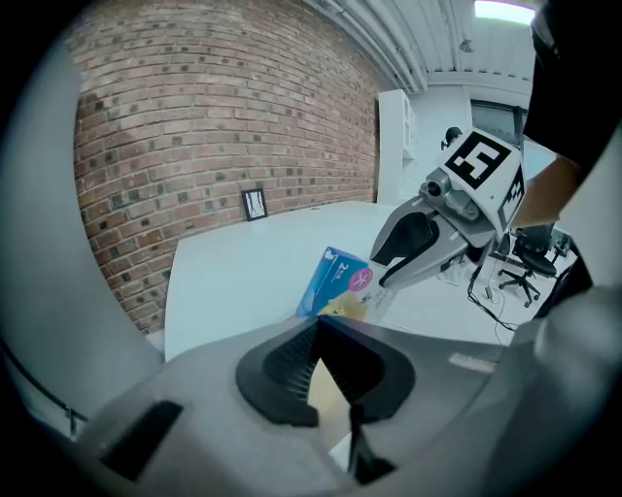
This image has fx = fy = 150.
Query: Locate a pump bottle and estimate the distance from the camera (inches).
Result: I can't answer that: there isn't a pump bottle in the photo.
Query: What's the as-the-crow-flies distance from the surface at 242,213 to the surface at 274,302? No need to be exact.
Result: Approximately 24 inches.
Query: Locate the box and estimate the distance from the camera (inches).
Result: 336,282, 5 inches
